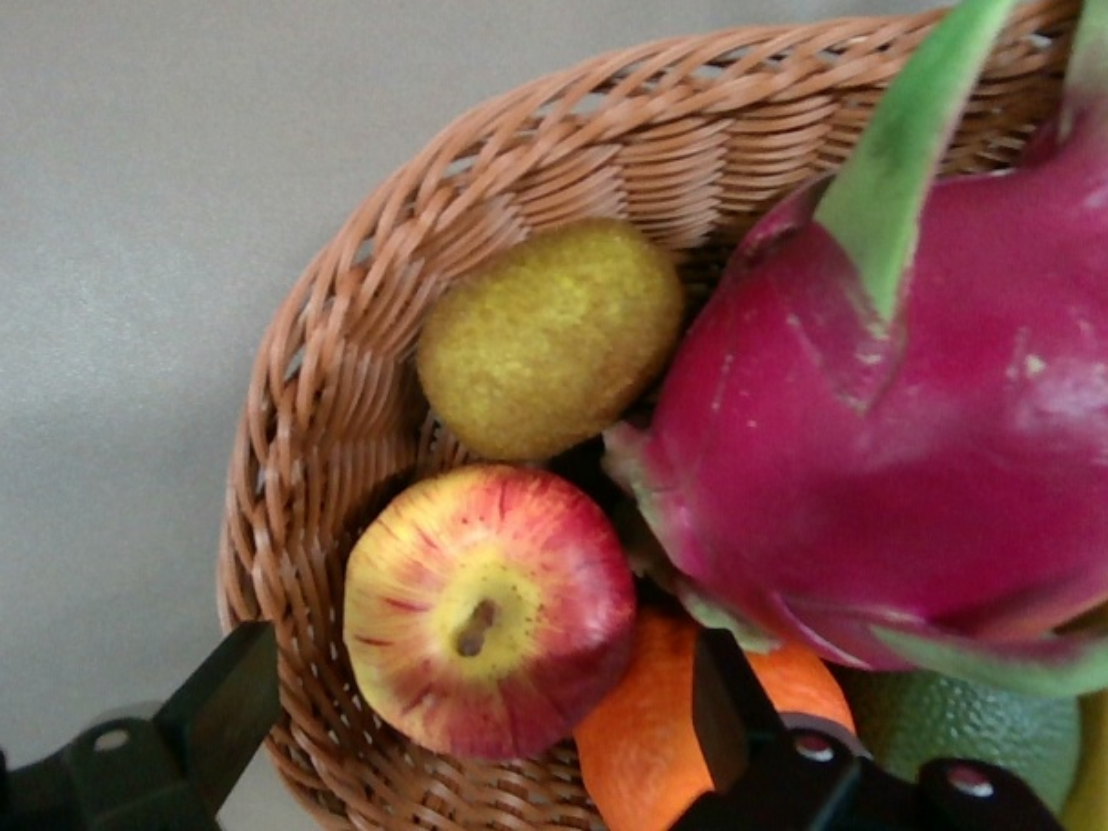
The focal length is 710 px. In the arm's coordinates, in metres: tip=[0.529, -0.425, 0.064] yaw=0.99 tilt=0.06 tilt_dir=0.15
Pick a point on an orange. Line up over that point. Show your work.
Orange: pixel (646, 759)
Spot straight below the gripper: (486, 668)
Gap right in the image: about 0.036 m
Gap up in the image: about -0.023 m
Image right, in the arm's axes = (cos(yaw), sin(yaw)) = (cos(0.99), sin(0.99)) = (0.549, 0.836)
Image up, in the arm's axes = (-sin(yaw), cos(yaw)) = (-0.836, 0.549)
Move = gap right * image right + gap up * image up = 0.036 * (0.549, 0.836) + (-0.023) * (-0.836, 0.549) = (0.039, 0.017) m
New position = tip + move = (0.529, -0.425) + (0.039, 0.017) = (0.568, -0.408) m
Distance to move = sqrt(0.039^2 + 0.017^2) = 0.043 m
Lined up before moving (within 0.02 m)? 0.043 >= 0.02, so no
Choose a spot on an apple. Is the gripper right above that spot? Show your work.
Apple: pixel (483, 609)
Spot straight below the gripper: (486, 668)
Gap right in the image: about 0.000 m
Gap up in the image: about 0.017 m
Image right, in the arm's axes = (cos(yaw), sin(yaw)) = (cos(0.99), sin(0.99)) = (0.549, 0.836)
Image up, in the arm's axes = (-sin(yaw), cos(yaw)) = (-0.836, 0.549)
Move = gap right * image right + gap up * image up = 0.000 * (0.549, 0.836) + 0.017 * (-0.836, 0.549) = (-0.014, 0.009) m
New position = tip + move = (0.529, -0.425) + (-0.014, 0.009) = (0.515, -0.416) m
Distance to move = sqrt((-0.014)^2 + 0.009^2) = 0.017 m
Lined up (within 0.02 m)? 0.017 < 0.02, so yes
